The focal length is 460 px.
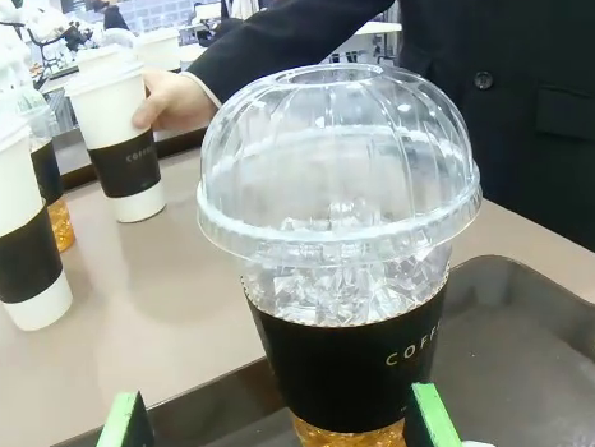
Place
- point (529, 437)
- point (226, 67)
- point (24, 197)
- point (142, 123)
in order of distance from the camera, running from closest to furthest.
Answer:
1. point (529, 437)
2. point (24, 197)
3. point (142, 123)
4. point (226, 67)

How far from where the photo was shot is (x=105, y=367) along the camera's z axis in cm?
29.6

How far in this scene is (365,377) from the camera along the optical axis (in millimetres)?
148

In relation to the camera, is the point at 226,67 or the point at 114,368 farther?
the point at 226,67

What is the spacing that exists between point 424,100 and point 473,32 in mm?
374

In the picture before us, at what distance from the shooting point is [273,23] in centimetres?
52.8

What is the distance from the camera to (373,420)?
0.164m

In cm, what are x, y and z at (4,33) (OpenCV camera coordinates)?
(-158.9, -104.6, 200.6)

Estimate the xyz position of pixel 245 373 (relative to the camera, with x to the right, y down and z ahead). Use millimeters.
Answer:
(-29, 81, 241)

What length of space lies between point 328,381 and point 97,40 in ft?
9.306

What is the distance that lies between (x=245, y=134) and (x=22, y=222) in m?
0.264

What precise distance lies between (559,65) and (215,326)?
0.386 meters

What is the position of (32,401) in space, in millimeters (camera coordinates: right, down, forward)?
(-187, 119, 269)

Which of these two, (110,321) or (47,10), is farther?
(47,10)

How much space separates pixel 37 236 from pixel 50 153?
5.50 inches

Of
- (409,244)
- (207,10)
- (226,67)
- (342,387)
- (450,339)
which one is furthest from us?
(207,10)

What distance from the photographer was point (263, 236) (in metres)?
0.120

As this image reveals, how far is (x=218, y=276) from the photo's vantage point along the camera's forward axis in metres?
0.378

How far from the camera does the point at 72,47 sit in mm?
2265

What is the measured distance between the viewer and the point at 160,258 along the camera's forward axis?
417 mm

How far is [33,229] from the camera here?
31.7 cm

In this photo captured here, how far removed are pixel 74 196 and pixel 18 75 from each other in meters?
2.271

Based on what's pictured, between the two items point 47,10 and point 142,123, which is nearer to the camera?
point 142,123
